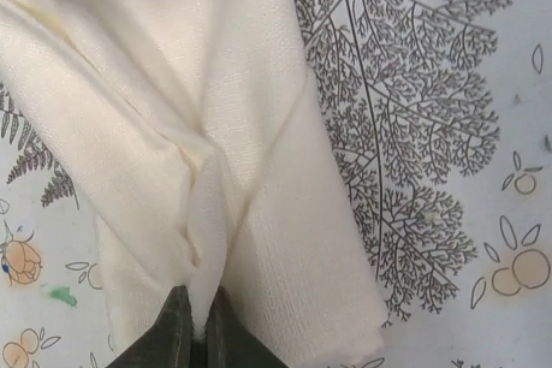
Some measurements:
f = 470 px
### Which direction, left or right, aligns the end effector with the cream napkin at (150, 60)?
left

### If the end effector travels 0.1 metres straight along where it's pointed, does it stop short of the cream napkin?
no

